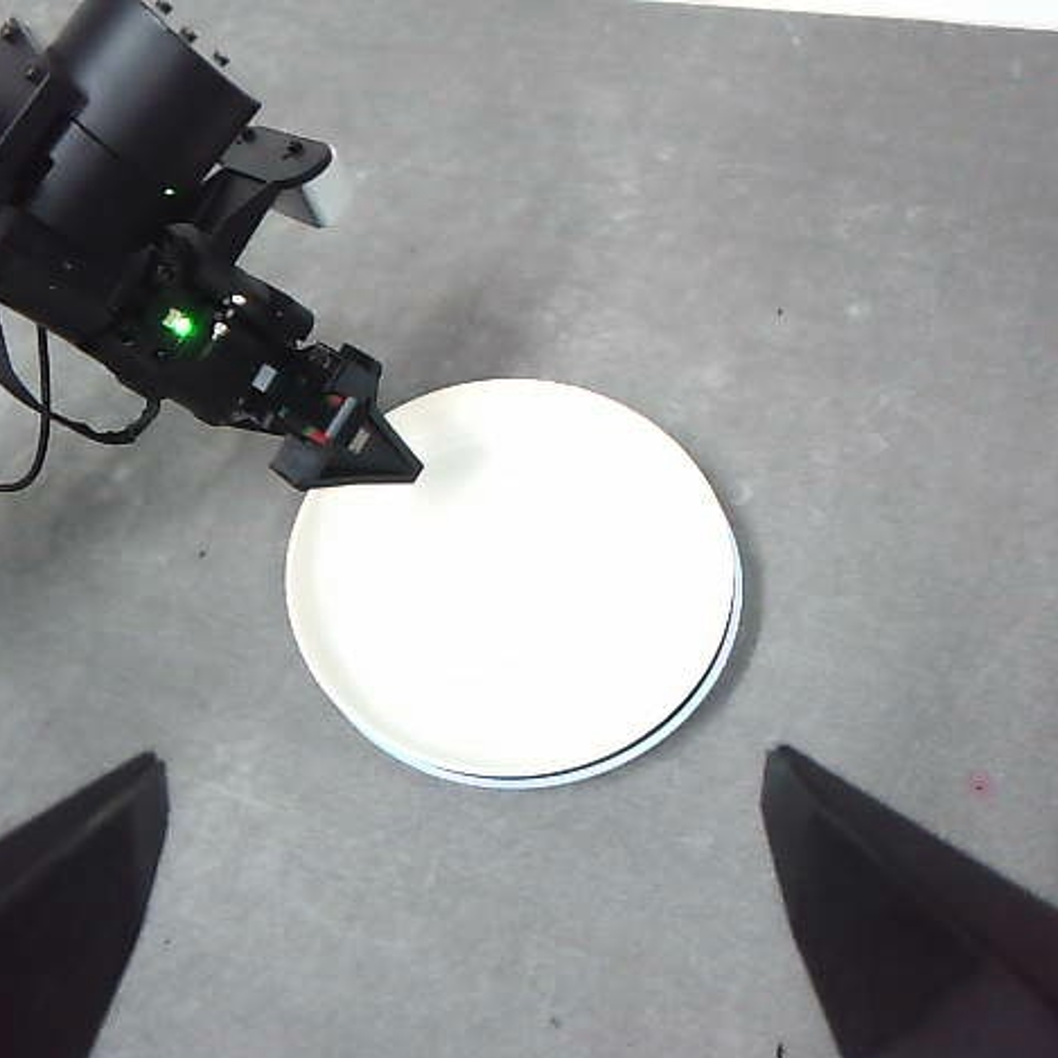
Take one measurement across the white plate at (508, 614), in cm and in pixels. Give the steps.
Actual size: about 20.3 cm
Edge pixels: (366, 736), (666, 436)
Apparent size = sqrt((666 - 366)^2 + (736 - 436)^2) = 424 px
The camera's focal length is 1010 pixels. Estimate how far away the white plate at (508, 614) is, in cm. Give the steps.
Distance from the camera = focal length * actual size / apparent size = 1010 * 20.3 / 424 = 48.4 cm
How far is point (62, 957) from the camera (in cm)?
9.6
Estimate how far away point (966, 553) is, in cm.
46.7
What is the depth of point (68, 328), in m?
0.362
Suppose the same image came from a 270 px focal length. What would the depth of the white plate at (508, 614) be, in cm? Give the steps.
Distance from the camera = focal length * actual size / apparent size = 270 * 20.3 / 424 = 12.9 cm
